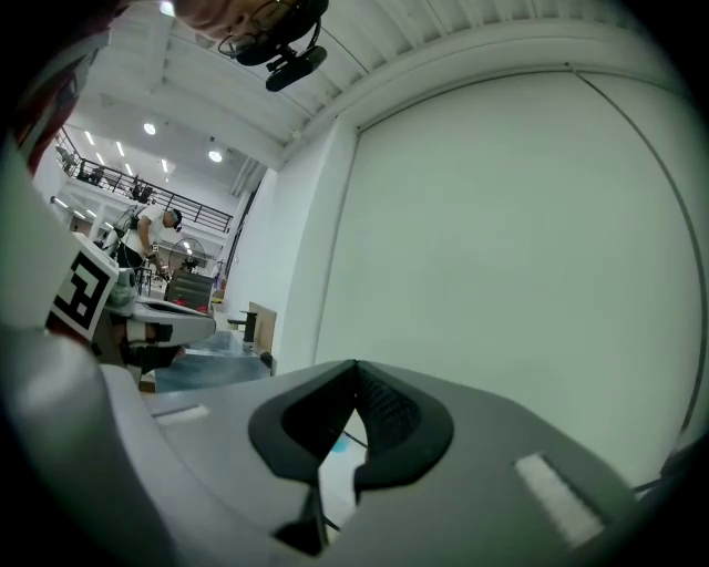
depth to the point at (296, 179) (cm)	124.3
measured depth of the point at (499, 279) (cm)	41.4
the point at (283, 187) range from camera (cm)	145.2
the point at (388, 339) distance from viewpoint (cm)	61.7
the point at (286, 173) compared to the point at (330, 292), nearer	point at (330, 292)
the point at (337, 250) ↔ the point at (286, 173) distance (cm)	136.6
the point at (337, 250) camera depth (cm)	94.4
